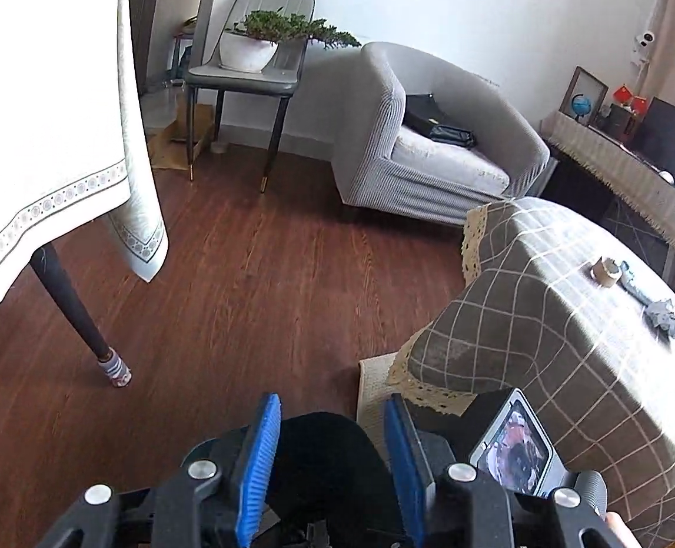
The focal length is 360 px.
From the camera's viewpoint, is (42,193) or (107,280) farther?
(107,280)

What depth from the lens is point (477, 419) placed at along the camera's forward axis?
0.183m

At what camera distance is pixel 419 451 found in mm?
85

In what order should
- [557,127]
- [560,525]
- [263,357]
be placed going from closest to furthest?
[560,525] → [263,357] → [557,127]

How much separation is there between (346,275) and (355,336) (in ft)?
0.783

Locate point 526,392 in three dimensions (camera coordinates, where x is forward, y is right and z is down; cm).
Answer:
(26.9, 16.4, 9.8)

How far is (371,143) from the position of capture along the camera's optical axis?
105.3cm

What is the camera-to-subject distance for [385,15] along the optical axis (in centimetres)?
130.7

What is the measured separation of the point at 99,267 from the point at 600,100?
2345mm

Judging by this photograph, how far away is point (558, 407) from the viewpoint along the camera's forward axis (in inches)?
9.22

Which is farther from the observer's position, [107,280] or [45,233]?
[107,280]

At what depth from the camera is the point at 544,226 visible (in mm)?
387

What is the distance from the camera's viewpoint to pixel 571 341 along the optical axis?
0.244m

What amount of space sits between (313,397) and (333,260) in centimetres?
49.6

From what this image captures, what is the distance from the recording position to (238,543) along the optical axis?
60mm

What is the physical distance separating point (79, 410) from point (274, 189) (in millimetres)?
1070

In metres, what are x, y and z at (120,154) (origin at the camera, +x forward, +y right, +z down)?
(0.322, -0.229, -0.134)

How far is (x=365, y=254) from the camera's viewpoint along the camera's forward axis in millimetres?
1183

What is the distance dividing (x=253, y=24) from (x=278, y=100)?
54.7 cm

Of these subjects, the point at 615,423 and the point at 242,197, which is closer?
the point at 615,423

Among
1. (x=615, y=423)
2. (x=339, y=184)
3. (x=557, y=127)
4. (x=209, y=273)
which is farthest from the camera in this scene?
(x=557, y=127)

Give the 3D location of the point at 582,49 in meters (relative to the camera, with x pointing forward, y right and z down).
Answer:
(1.277, 1.258, -1.208)

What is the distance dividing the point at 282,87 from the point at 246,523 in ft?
4.195
